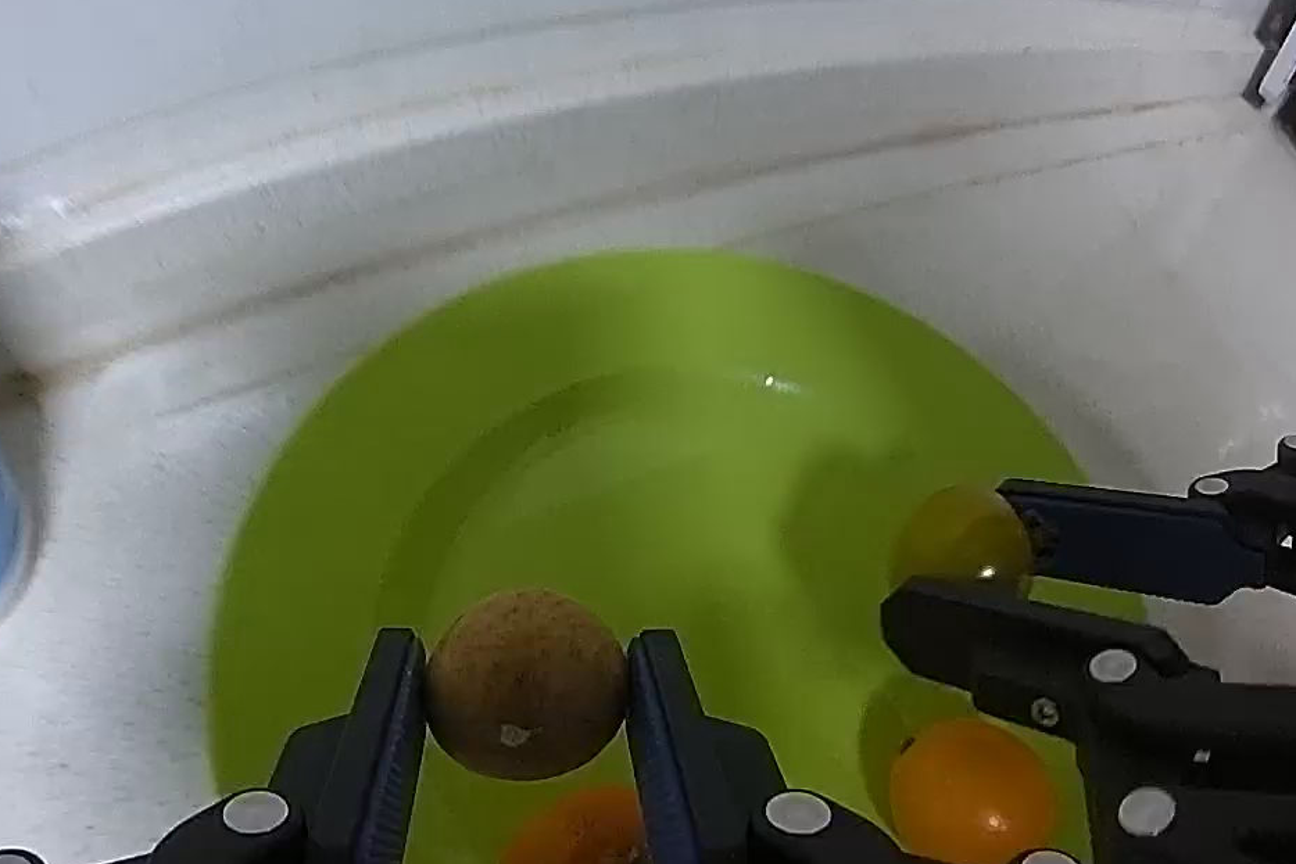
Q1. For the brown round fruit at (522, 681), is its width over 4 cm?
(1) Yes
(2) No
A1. 2

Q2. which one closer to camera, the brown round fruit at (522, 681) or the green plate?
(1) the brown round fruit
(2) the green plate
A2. 1

